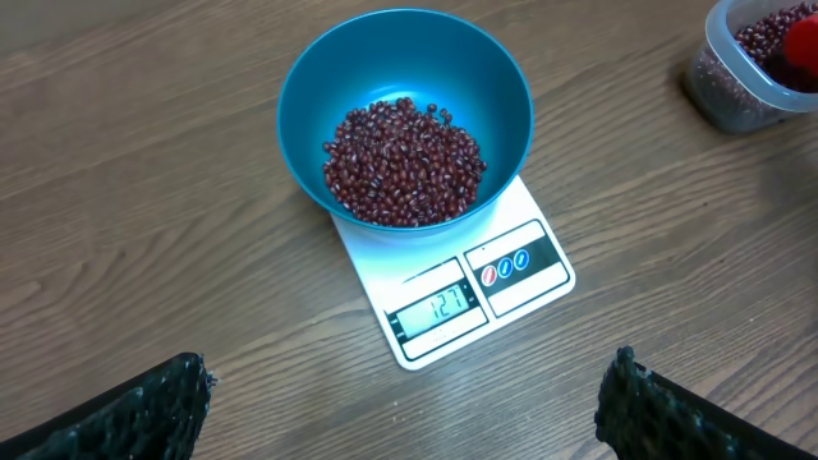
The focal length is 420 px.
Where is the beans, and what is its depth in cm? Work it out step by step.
Pixel: (408, 161)
Edges: (326, 162), (483, 162)
Apparent size = 483 − 326 = 157 px
Real size ≈ 12.1 cm
Distance from the camera = focal length × real size / apparent size = 420 × 12.1 / 157 = 32.4 cm
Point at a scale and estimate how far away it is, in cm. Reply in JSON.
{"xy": [373, 268], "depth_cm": 32.0}
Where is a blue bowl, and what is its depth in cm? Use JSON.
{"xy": [384, 58], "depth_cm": 32.6}
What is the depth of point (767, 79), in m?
0.310
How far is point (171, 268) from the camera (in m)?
0.343
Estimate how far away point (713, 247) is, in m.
0.346
